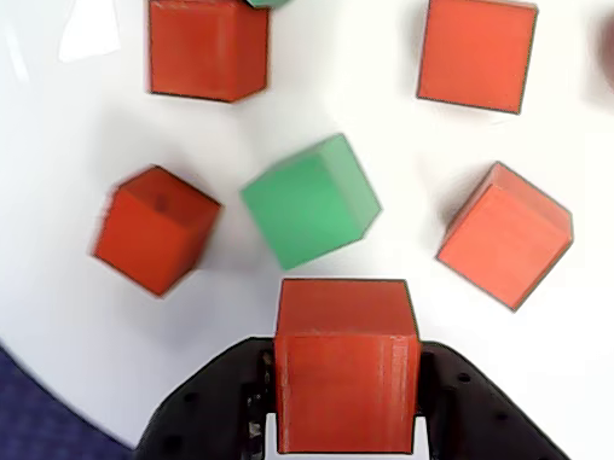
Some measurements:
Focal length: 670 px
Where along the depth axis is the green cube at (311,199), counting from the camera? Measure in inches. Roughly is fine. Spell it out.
six inches
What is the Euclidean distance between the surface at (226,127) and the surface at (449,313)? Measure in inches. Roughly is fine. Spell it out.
three inches
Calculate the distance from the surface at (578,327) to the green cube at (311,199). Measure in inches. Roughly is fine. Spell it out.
three inches
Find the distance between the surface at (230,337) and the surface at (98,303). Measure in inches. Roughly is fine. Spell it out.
two inches
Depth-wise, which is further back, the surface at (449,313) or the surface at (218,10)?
the surface at (449,313)
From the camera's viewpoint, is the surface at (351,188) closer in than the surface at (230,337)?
yes
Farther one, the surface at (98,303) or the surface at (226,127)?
the surface at (98,303)
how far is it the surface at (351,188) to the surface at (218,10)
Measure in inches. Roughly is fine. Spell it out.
two inches
